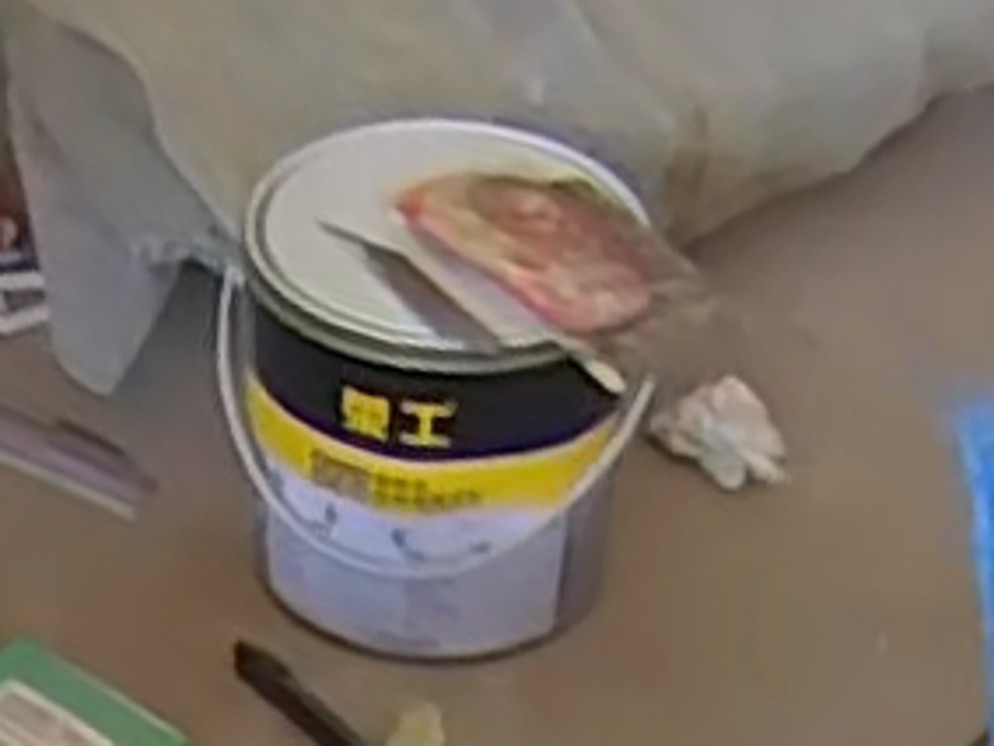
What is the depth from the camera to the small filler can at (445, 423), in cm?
84.3
